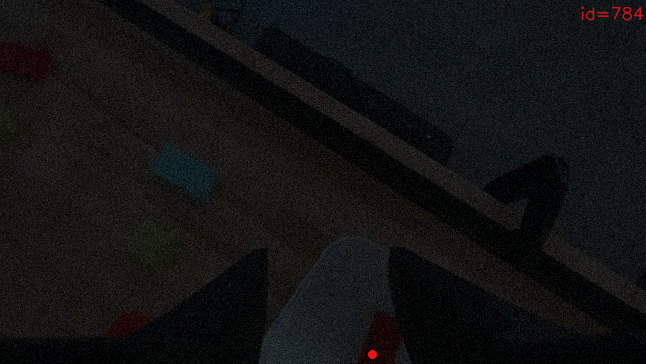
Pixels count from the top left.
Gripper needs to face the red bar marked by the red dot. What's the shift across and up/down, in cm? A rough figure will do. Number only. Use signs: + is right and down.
+5, +17
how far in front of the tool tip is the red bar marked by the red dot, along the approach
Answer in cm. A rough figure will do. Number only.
14
